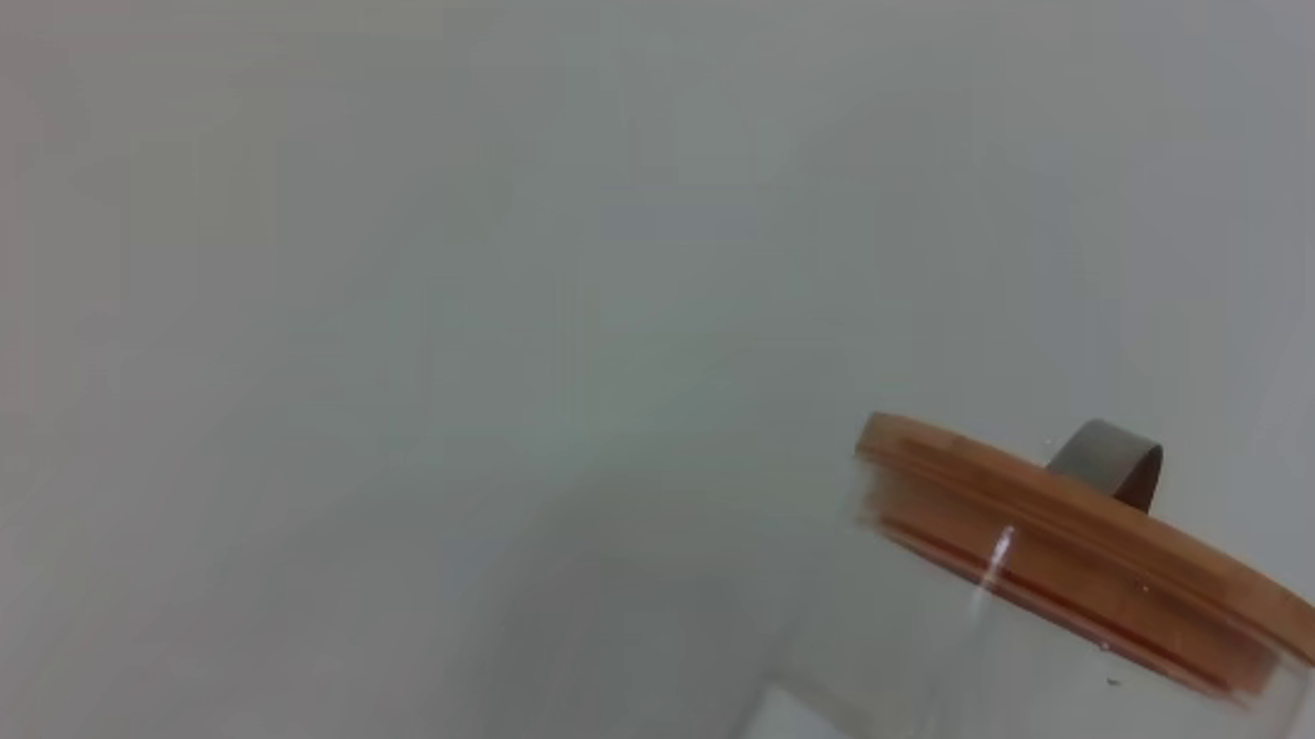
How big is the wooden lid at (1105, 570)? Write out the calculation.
True span ≈ 12.7 cm
Endpoints: (857, 451), (1274, 651)
Span in the image = √((1274 − 857)² + (651 − 451)²) = 462 px
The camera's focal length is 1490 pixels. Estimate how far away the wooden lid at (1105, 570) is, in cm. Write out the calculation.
Distance = focal length × true span / span in the image = 1490 × 12.7 / 462 = 41.0 cm
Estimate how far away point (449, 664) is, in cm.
54.1
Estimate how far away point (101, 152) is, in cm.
46.1
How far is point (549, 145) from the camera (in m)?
0.52
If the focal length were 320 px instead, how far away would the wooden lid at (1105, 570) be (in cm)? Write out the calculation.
Distance = focal length × true span / span in the image = 320 × 12.7 / 462 = 8.8 cm
